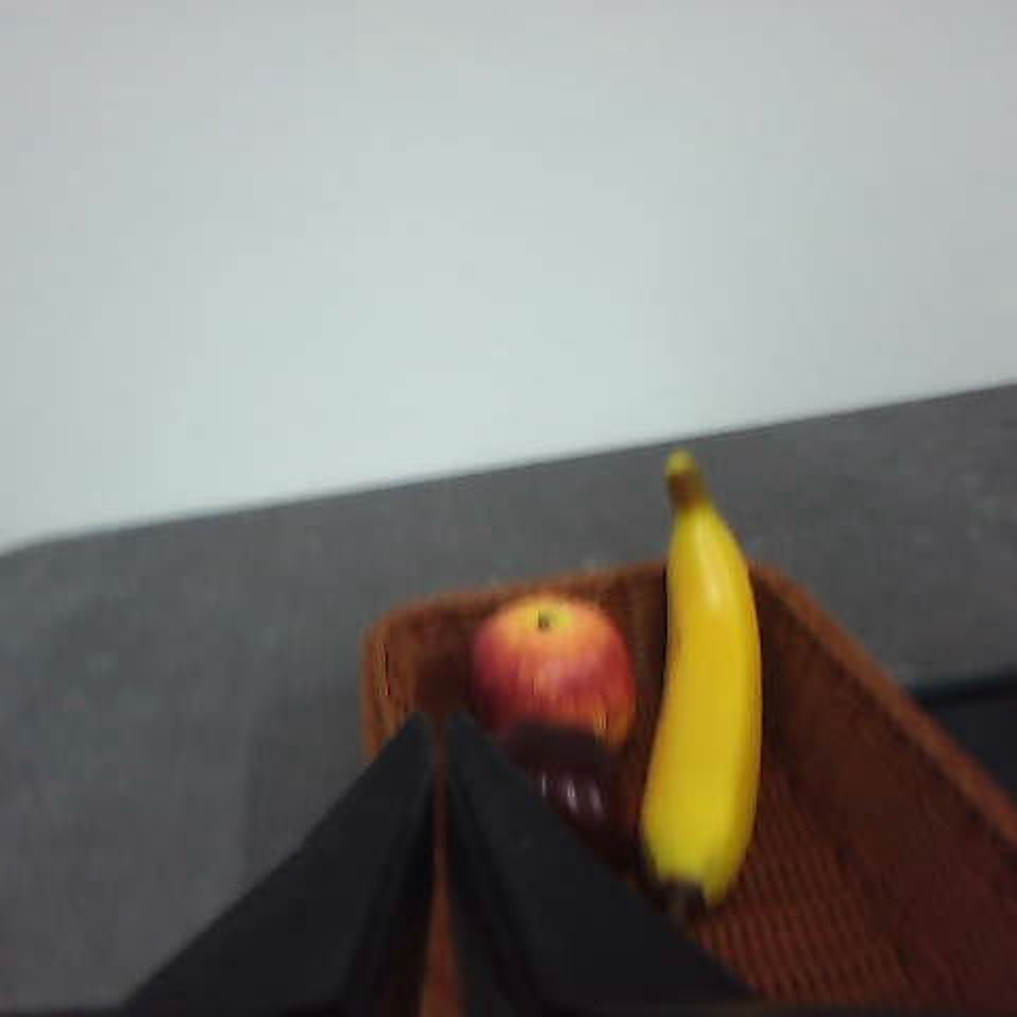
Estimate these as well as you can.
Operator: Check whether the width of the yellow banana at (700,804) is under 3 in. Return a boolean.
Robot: true
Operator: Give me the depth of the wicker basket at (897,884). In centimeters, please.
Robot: 32.3 cm
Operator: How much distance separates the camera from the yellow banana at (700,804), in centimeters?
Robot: 33.3 cm
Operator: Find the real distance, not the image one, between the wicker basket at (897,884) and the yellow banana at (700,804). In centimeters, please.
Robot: 6.8 cm
